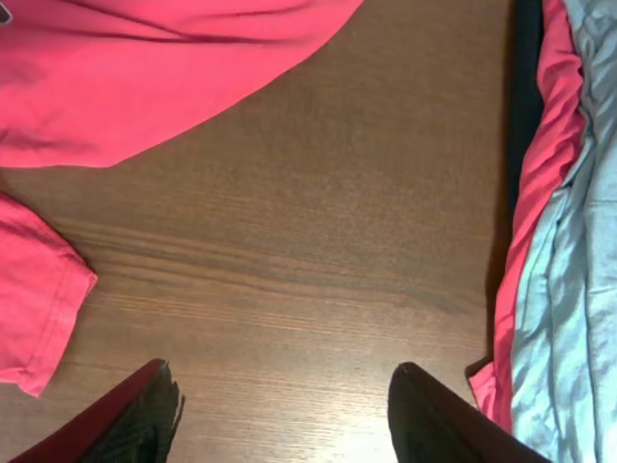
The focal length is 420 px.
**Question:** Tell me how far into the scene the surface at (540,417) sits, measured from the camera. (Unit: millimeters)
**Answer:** 341 millimetres.

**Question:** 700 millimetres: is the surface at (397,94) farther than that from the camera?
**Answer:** Nope.

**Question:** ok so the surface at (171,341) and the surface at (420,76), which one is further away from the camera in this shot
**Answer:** The surface at (420,76).

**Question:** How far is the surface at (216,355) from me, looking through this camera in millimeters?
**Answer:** 318 millimetres.

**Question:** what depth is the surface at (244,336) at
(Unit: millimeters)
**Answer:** 323 millimetres.

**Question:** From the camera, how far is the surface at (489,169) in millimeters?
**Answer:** 372 millimetres.

